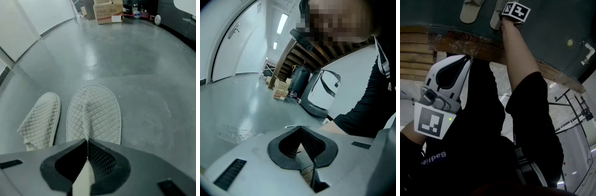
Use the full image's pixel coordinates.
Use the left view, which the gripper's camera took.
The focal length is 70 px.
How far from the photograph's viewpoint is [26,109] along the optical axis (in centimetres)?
19.7

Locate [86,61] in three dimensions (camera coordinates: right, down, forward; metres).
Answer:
(-0.043, -0.143, 0.269)

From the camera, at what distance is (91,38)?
40.5 centimetres

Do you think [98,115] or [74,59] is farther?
[74,59]

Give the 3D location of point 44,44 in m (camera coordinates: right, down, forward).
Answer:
(-0.625, -0.673, 0.649)

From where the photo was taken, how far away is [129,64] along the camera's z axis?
0.230 m

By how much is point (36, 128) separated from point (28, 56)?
3.392 ft

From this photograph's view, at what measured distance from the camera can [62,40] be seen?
1.678ft

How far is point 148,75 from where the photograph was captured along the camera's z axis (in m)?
0.198

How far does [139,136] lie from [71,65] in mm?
314

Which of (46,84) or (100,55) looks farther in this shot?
(100,55)

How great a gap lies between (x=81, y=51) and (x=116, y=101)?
12.04 inches

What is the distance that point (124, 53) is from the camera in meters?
0.265

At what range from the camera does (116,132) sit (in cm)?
13.0

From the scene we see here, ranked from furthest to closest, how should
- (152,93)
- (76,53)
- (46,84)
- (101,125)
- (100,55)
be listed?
(76,53), (100,55), (46,84), (152,93), (101,125)

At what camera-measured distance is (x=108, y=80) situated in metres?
0.205

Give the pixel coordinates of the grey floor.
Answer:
(161, 89)

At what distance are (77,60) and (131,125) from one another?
0.986 ft
